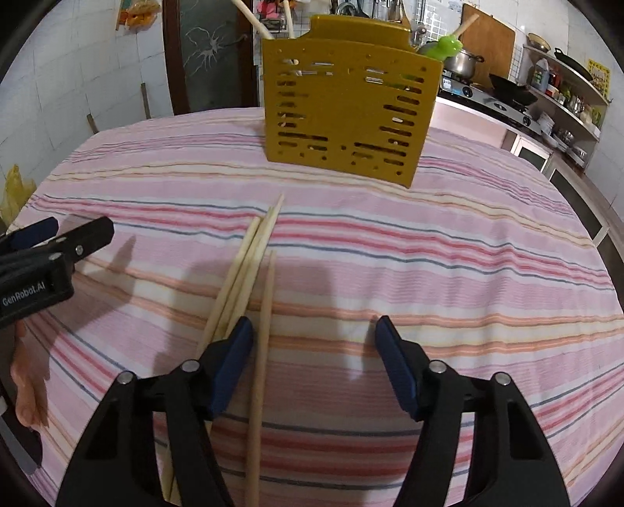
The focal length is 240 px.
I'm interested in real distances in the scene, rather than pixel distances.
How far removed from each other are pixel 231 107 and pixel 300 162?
1510mm

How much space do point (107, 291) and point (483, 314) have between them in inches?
10.22

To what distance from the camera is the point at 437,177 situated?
22.7cm

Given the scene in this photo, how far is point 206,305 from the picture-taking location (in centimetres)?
12.6

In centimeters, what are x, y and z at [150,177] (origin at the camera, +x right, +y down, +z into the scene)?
(-18.1, -8.8, 21.3)

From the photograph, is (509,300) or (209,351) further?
(509,300)

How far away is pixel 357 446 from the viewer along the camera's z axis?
8.3 cm

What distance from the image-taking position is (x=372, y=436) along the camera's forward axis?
0.085 m

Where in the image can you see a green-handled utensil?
(447,47)

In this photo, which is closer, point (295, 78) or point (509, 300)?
point (509, 300)

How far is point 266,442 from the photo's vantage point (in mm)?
83

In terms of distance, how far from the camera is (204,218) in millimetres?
171

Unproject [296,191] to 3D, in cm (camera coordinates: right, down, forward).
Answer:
(-1.4, -5.3, 19.4)

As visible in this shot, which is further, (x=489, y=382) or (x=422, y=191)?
(x=422, y=191)

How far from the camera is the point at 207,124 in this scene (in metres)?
0.303

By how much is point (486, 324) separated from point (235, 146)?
0.298 metres

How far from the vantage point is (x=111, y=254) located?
5.71 inches

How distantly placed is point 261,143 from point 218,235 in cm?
15.4
